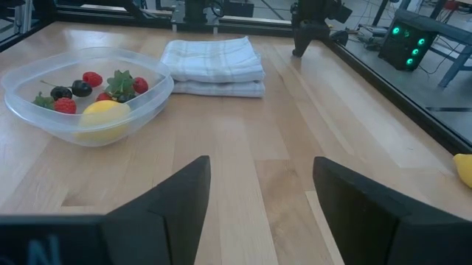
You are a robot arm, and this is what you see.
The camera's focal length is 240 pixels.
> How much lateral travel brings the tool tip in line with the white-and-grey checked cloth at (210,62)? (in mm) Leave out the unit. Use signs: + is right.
-52
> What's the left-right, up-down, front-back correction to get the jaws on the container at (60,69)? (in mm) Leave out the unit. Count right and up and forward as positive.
[-253, 20, 242]
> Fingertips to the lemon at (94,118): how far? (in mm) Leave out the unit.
203
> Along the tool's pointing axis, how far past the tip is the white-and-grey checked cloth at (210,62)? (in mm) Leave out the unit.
311
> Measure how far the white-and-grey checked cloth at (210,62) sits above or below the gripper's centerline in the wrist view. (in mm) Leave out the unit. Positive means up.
24
